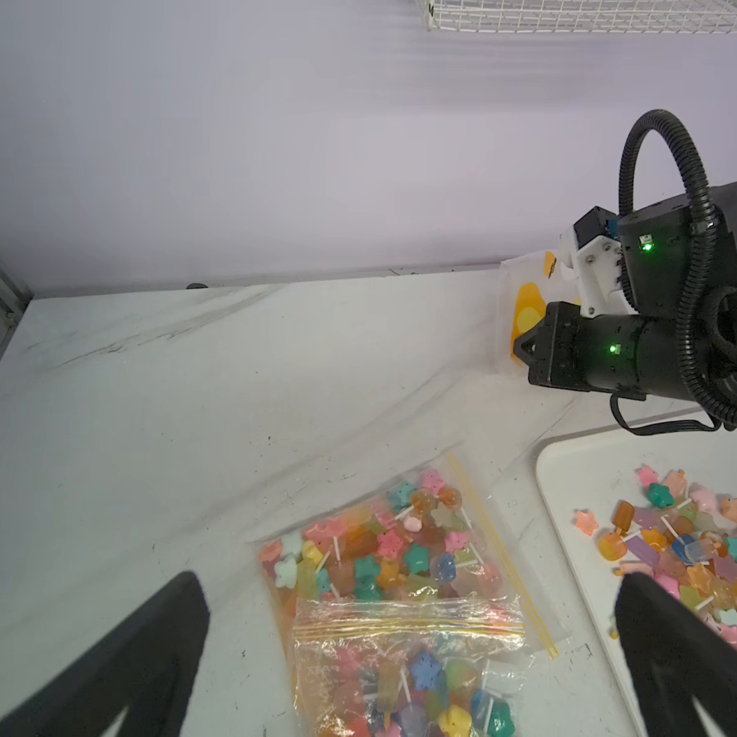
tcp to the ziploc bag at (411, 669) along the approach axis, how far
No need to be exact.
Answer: 116 millimetres.
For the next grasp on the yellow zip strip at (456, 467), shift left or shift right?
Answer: Right.
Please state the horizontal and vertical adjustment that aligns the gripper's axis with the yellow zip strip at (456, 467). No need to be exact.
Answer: 39 millimetres to the right, 190 millimetres down.
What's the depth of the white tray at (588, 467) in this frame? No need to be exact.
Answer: 430 millimetres.
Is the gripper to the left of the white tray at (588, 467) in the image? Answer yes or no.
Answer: Yes.
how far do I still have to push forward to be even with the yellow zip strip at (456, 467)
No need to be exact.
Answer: 268 millimetres.
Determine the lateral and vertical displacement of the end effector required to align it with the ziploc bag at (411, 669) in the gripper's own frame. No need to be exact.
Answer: 5 millimetres to the left, 241 millimetres down.
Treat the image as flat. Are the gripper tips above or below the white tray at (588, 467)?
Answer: Below.
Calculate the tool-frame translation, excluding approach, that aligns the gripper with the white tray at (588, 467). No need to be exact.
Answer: 177 millimetres to the right, 197 millimetres down.
